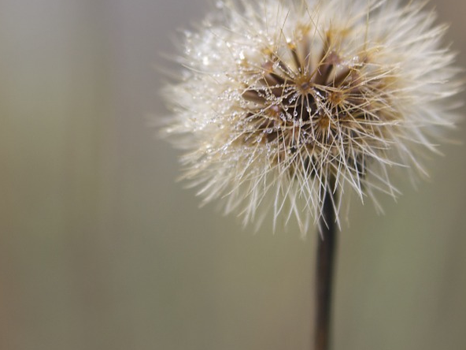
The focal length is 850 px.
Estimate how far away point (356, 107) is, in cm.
6.9
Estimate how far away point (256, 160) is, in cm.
6.8
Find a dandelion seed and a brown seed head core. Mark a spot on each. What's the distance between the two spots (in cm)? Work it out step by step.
Dandelion seed: pixel (308, 91), depth ≈ 7.0 cm
Brown seed head core: pixel (316, 102), depth ≈ 6.9 cm
Difference in the image plane ≈ 0.1 cm
Depth difference = 7.0 - 6.9 = 0.1 cm
Total distance = √(difference in the image plane² + depth difference²) = √(0.1² + 0.1²) = 0.1 cm
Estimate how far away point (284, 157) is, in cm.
6.7
